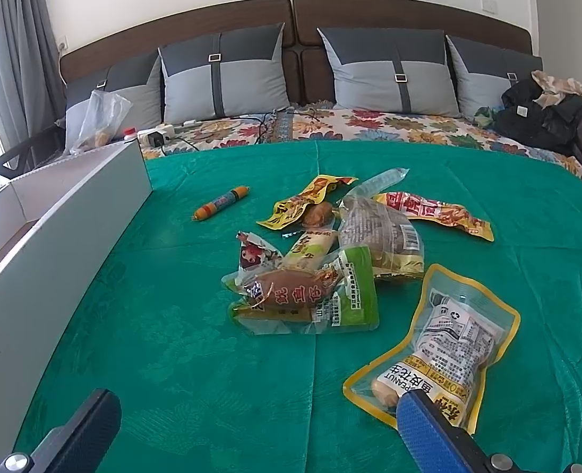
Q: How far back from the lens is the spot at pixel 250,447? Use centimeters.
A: 16.6 cm
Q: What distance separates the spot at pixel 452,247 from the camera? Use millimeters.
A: 333 mm
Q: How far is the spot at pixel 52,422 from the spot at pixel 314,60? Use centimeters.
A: 153.7 cm
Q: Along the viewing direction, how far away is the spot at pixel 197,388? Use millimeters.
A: 205 mm
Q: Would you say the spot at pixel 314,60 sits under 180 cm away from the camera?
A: Yes
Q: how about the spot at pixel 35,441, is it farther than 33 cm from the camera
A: No
